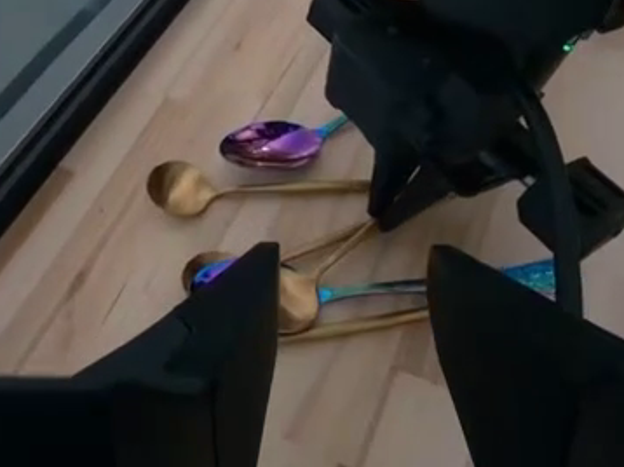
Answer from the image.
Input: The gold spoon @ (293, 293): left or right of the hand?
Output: Left, as far as I can tell.
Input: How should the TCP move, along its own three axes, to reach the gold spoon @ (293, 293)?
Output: You'd move 2.1 centimetres to the left, 11.0 centimetres down and 17.3 centimetres forward.
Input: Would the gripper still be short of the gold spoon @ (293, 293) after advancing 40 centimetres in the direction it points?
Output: No
